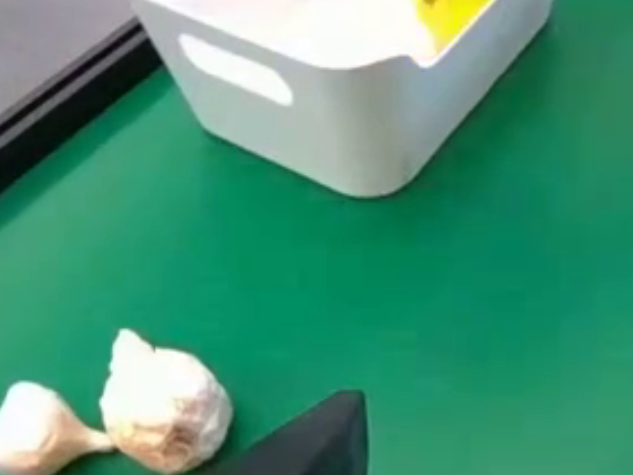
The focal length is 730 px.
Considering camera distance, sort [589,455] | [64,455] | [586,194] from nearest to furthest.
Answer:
[589,455] < [64,455] < [586,194]

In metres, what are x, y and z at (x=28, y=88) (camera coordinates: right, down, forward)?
(-0.649, -0.337, 1.881)

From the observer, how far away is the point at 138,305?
32.5 cm

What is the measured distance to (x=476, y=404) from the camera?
26.6 centimetres

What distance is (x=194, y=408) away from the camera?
25.3 centimetres

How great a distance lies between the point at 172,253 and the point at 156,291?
2.1 cm

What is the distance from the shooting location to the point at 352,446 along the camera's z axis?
94 millimetres

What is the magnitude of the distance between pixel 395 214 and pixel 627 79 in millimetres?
146

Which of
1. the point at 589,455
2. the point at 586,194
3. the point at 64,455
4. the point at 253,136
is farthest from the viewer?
the point at 253,136

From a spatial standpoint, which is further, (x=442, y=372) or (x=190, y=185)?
(x=190, y=185)

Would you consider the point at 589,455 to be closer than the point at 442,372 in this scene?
Yes

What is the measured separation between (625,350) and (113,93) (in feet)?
0.941

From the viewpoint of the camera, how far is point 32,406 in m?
0.264

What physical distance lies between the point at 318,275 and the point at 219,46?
0.324ft

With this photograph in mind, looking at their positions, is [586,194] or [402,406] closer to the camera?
[402,406]

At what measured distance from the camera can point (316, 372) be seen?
28.8cm

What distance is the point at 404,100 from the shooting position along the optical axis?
295 millimetres

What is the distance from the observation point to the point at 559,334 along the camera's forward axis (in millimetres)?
278

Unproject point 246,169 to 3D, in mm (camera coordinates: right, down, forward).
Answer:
(-31, -31, 365)

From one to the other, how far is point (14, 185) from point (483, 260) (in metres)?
0.228

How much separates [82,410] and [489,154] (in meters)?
0.208

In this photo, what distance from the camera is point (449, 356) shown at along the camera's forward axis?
0.923 feet

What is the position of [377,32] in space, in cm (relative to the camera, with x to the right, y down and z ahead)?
(3.5, -11.1, 41.1)
